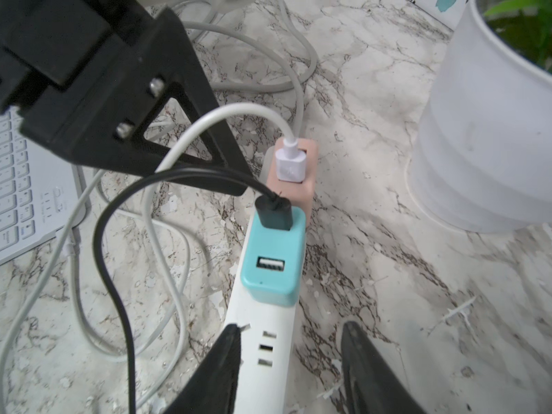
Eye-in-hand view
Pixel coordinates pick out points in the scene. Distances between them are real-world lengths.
Compute the norm of the vector from the spot at pixel (78, 89) to the spot at pixel (239, 160). -> Roughly 3 inches in a straight line.
Compute the norm of the vector from the spot at pixel (546, 159) to the spot at pixel (410, 109). -> Roughly 6 inches in a straight line.
Compute the norm of the vector from the spot at pixel (101, 38) to the spot at pixel (37, 194). -> Roughly 8 inches in a straight line.
